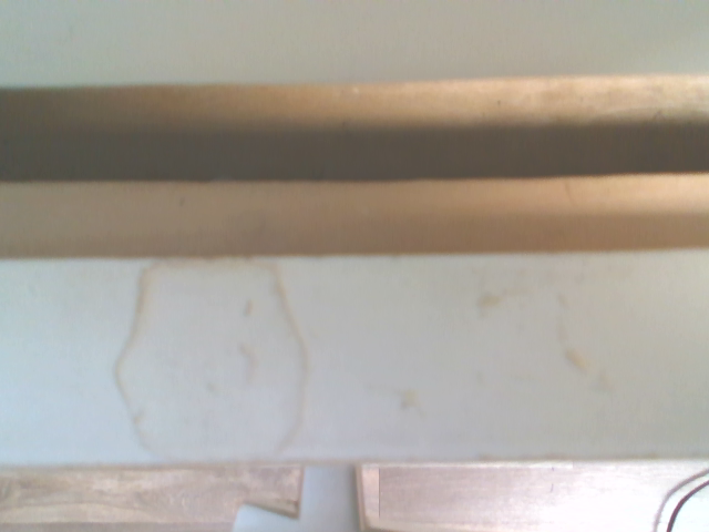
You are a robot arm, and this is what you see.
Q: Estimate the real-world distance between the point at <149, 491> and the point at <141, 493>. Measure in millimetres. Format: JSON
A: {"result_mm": 10}
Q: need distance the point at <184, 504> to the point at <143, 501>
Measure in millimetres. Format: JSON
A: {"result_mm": 52}
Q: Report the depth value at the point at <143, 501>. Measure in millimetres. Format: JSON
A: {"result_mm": 880}
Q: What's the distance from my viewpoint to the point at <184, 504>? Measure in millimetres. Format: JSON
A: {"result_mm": 883}
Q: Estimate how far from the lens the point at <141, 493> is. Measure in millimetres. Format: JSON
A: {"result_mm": 884}
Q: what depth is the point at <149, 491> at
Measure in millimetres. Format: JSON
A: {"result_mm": 887}
